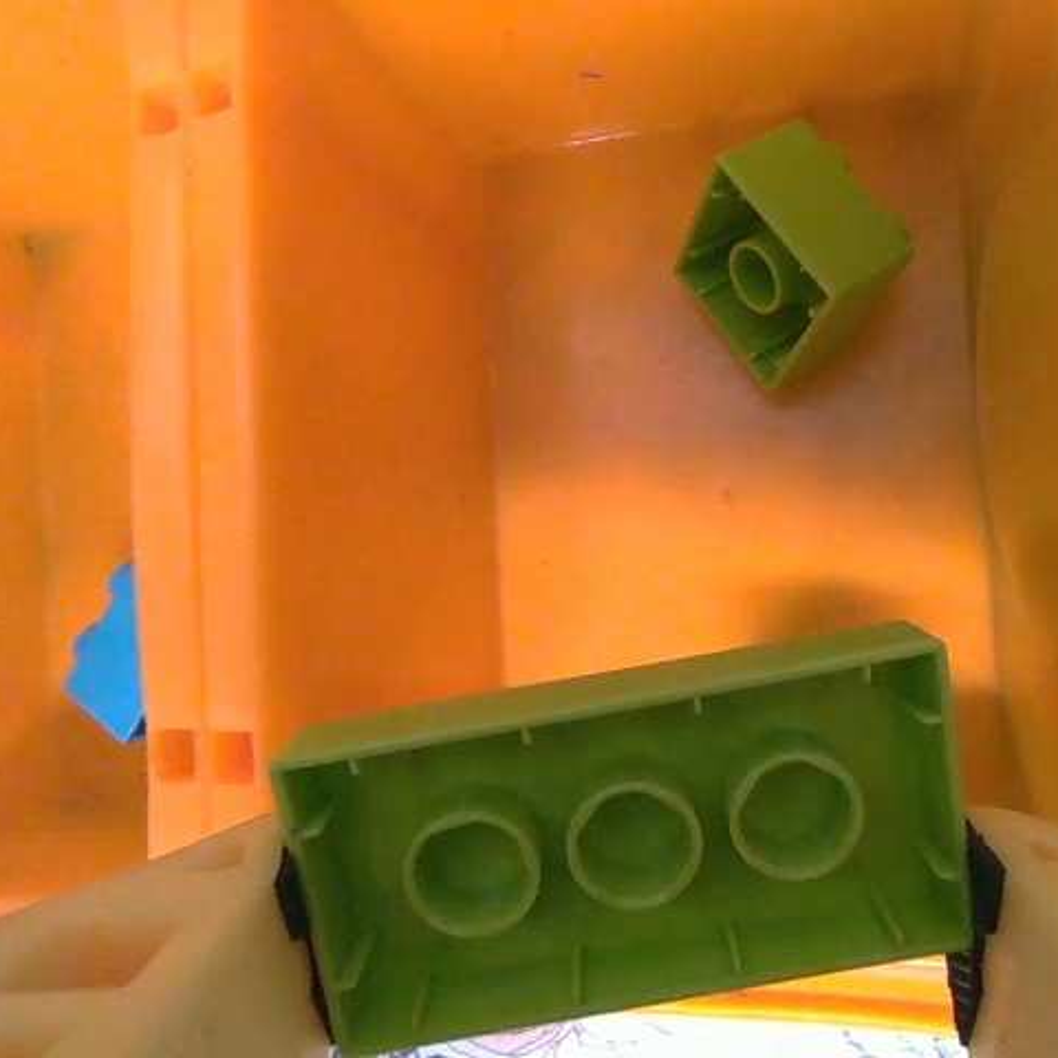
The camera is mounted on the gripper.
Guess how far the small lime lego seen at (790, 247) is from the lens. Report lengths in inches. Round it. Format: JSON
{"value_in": 5}

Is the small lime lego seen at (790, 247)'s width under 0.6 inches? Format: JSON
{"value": false}

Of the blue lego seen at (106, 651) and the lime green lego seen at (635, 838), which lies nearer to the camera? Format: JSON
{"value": "lime green lego"}

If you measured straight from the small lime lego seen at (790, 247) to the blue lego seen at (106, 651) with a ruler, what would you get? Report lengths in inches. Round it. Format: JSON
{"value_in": 6}

